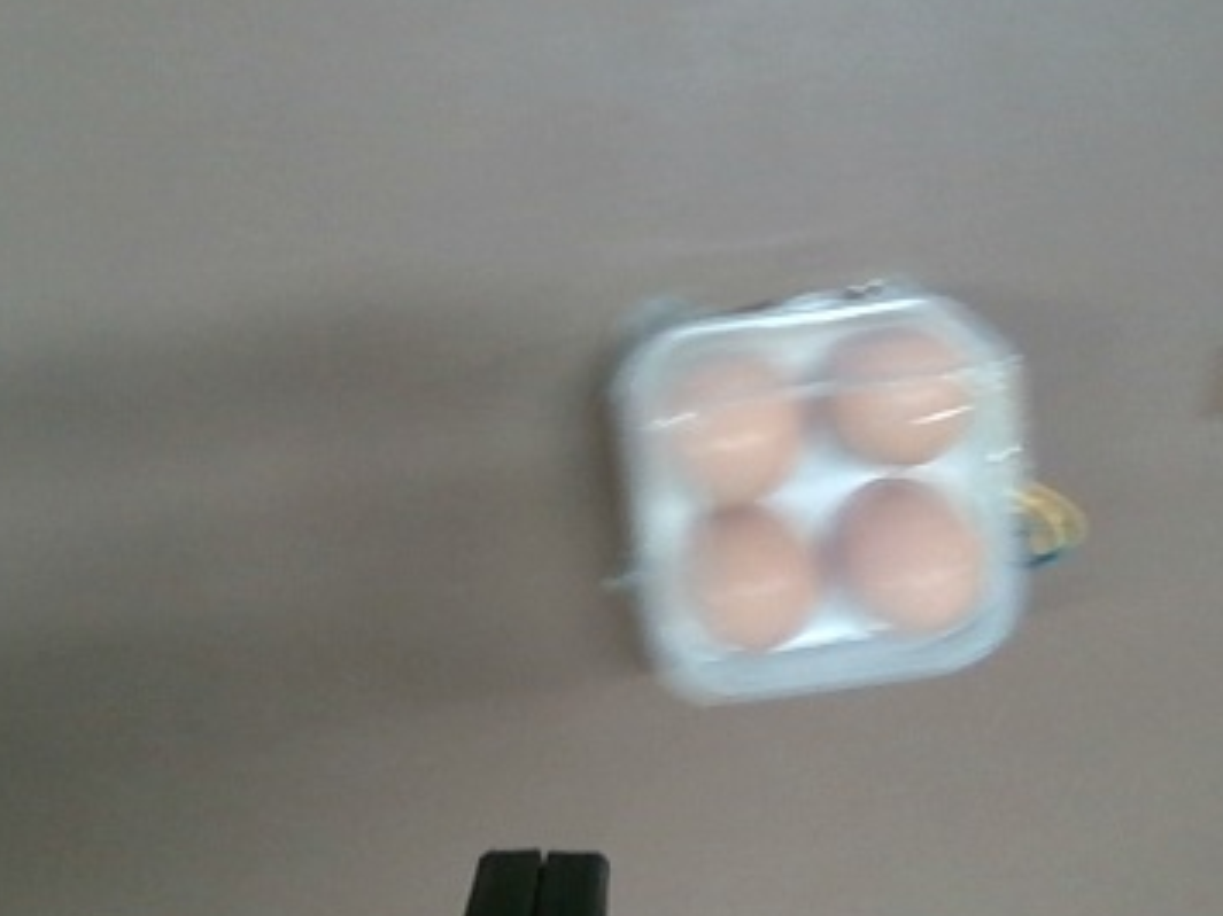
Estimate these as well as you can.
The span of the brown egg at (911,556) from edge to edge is 0.04 m.
